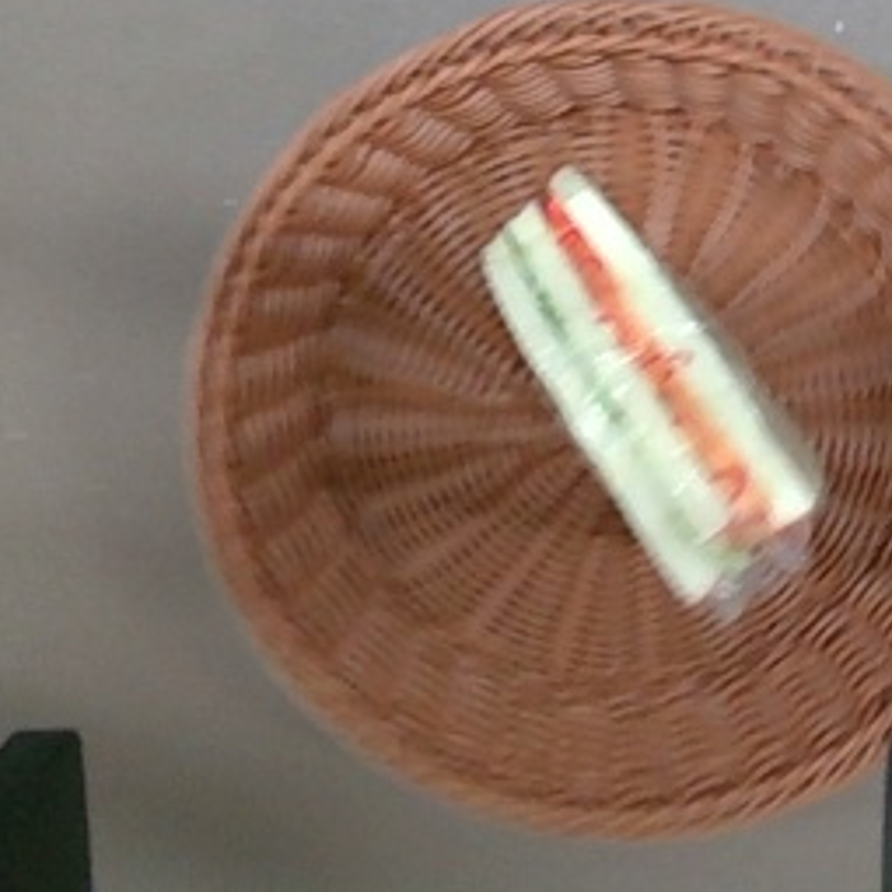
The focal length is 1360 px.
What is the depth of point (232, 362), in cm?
45.9
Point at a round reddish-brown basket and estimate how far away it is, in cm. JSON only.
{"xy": [309, 515], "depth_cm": 49.8}
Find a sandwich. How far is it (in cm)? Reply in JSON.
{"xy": [655, 379], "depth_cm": 41.3}
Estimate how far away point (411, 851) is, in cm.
55.2
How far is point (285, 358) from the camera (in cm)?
48.2
